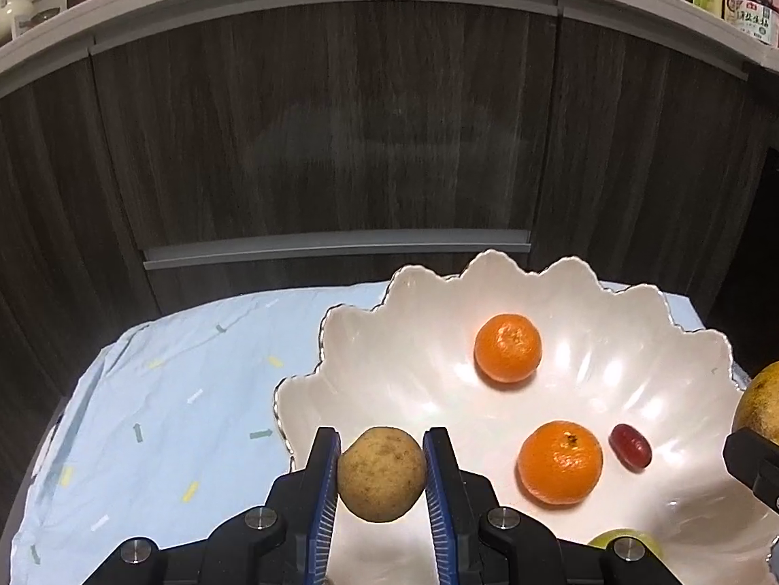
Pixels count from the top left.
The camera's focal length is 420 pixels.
Q1. Which one's further back, the red cherry tomato or the small round brownish-yellow fruit @ column 384, row 468?
A1. Checking the red cherry tomato against the small round brownish-yellow fruit @ column 384, row 468, the farther from the camera turns out to be the red cherry tomato.

Q2. Distance from the white scalloped ceramic bowl @ column 394, row 364 to the small round brownish-yellow fruit @ column 384, row 468? Round it.
A2. A straight line from the small round brownish-yellow fruit @ column 384, row 468 to the white scalloped ceramic bowl @ column 394, row 364 would be 16 cm long.

